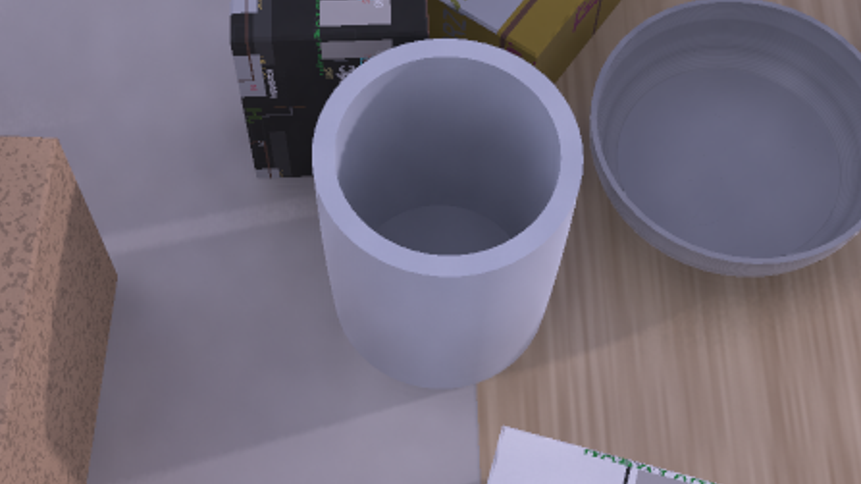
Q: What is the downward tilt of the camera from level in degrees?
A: 64
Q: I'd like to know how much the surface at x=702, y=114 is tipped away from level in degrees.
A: 0
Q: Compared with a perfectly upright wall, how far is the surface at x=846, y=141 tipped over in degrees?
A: 39
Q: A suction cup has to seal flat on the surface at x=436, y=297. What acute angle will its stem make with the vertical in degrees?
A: 90
